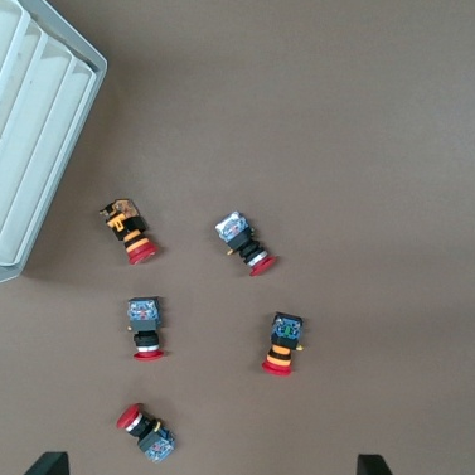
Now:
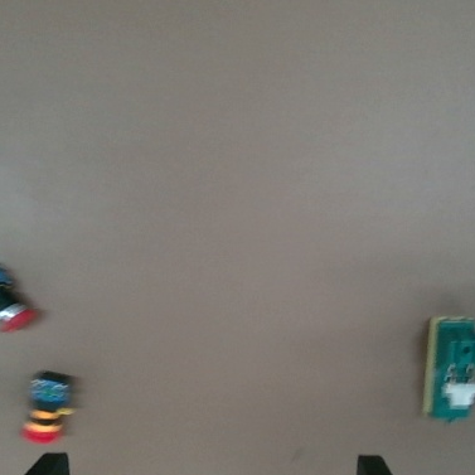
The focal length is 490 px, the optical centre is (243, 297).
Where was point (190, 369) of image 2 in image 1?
[408, 312]
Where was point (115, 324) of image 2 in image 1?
[342, 269]
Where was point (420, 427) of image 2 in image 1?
out of view
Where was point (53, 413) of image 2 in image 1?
[289, 349]
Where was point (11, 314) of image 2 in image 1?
[255, 260]
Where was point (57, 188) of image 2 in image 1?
[297, 145]
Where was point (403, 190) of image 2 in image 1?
out of view
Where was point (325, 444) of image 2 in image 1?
out of view
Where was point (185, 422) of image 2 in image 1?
[400, 361]
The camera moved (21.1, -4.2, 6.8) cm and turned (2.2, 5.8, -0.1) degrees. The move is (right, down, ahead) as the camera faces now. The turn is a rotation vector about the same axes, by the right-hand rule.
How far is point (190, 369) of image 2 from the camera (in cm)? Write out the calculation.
Match in image 1: (408, 312)
Lens distortion: small
Without the rotation = (408, 312) rotated by (-2.2, -5.8, 0.1) degrees = (355, 330)
Shift in x = 355 - 190 = 165 px
Pixels from centre = 355 - 243 = 112 px
Depth = (focal length × move right - pixels from centre × move ahead) / shift = (490 × 21.1 - 112 × 6.8) / 165 = (10339 - 761.6) / 165 = 9577.4 / 165 = 58.0 cm
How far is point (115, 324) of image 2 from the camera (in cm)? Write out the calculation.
Match in image 1: (342, 269)
Lens distortion: small
Without the rotation = (342, 269) rotated by (-2.2, -5.8, 0.1) degrees = (291, 288)
Shift in x = 291 - 115 = 176 px
Pixels from centre = 291 - 243 = 48 px
Depth = (focal length × move right - pixels from centre × move ahead) / shift = (490 × 21.1 - 48 × 6.8) / 176 = (10339 - 326.4) / 176 = 10012.6 / 176 = 56.9 cm
